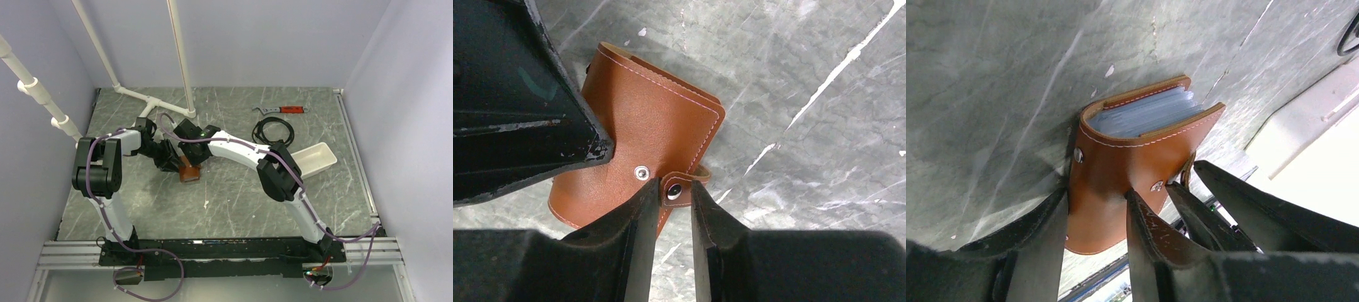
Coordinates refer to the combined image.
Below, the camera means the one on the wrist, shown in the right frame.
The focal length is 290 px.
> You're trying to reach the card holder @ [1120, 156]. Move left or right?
Right, I think.
